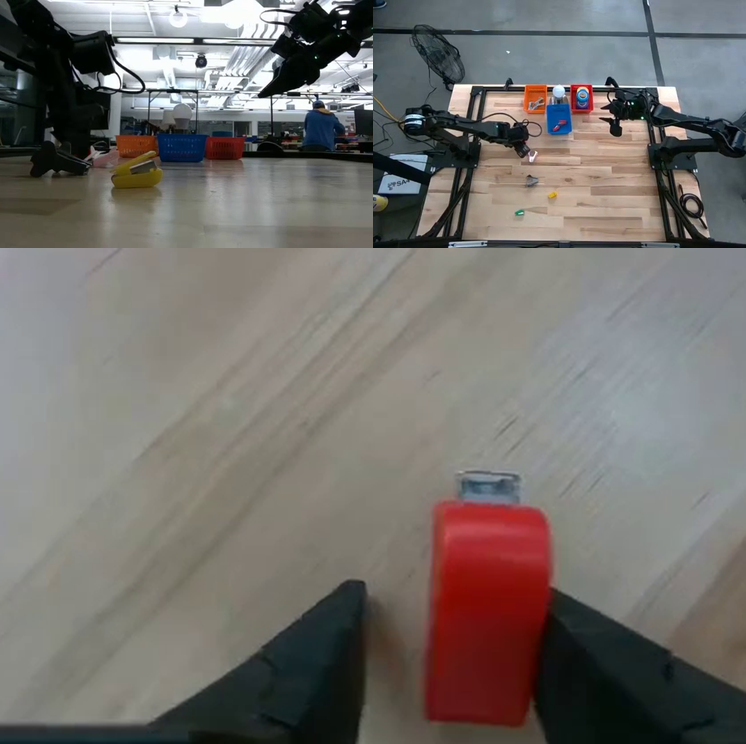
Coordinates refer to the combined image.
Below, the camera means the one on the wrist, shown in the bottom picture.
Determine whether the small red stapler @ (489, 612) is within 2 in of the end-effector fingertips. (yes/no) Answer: yes
